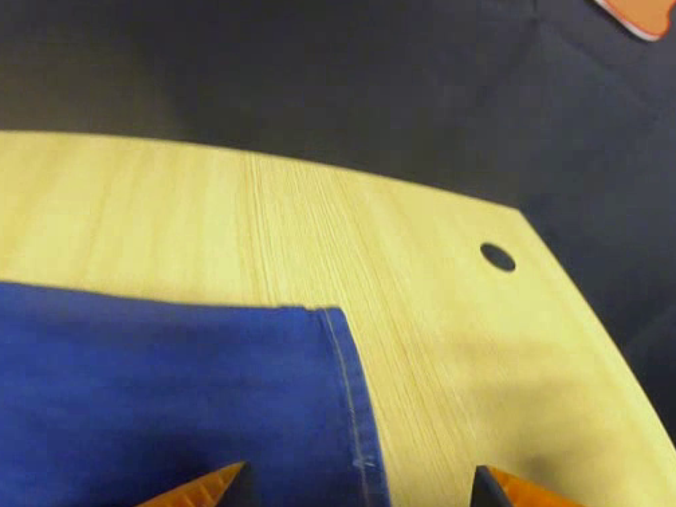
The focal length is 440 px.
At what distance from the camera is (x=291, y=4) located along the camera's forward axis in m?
0.330

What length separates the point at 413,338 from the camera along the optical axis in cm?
37.0

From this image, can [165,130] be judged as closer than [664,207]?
Yes

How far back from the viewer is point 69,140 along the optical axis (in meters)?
0.413

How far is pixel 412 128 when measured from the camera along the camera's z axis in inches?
18.31

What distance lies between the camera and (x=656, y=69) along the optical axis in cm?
38.8

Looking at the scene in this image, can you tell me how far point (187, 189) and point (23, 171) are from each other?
19.6cm

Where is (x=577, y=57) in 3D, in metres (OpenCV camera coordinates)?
(0.278, -0.279, 0.409)

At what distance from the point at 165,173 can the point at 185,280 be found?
0.164 metres

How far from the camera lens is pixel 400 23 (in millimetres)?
370

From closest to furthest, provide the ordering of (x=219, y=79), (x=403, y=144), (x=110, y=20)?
(x=110, y=20) → (x=219, y=79) → (x=403, y=144)

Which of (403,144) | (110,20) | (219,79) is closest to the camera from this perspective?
(110,20)

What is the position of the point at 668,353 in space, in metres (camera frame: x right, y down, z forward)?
(0.619, 0.195, 0.610)

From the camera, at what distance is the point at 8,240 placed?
309mm

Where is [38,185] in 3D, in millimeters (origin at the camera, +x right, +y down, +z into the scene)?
(-312, -89, 364)

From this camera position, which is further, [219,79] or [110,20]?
[219,79]

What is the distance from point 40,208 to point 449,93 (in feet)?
1.465

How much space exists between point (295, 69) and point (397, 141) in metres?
0.155

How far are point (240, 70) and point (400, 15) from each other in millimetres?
167

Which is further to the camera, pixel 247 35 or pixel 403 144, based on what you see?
pixel 403 144

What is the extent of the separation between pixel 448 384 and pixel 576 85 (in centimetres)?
43.3

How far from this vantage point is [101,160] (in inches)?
16.25

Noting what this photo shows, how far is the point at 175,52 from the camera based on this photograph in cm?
34.9
